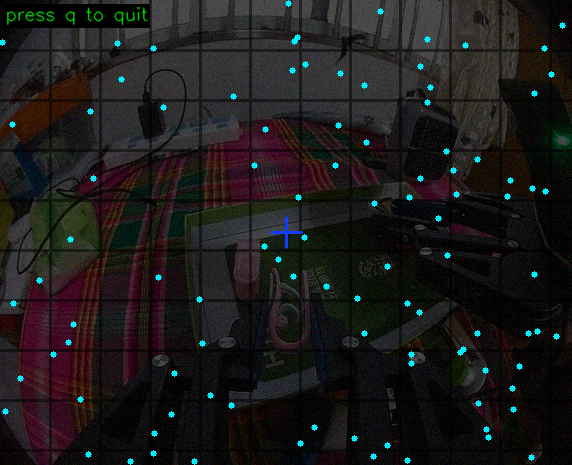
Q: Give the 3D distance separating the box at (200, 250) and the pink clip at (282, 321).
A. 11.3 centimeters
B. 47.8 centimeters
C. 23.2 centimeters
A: A
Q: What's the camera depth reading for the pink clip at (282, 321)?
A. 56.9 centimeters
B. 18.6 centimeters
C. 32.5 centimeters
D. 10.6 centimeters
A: D
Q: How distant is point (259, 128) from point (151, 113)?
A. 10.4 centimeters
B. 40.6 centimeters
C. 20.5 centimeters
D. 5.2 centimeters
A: C
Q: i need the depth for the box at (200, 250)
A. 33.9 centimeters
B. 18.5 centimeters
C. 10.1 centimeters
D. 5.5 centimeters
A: B
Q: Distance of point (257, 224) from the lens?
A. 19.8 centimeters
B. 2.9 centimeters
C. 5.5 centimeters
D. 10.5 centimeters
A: A
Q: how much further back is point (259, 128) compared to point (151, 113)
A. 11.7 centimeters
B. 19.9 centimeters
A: A
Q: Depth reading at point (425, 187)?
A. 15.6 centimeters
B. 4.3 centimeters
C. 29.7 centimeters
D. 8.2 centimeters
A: C
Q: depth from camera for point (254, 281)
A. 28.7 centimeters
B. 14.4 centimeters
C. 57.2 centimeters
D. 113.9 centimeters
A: B
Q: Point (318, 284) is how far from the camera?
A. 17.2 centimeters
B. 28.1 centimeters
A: A
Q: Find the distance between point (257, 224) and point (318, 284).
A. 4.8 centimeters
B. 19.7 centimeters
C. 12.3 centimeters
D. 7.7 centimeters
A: D
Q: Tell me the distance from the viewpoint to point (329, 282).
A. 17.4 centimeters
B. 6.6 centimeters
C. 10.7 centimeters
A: A
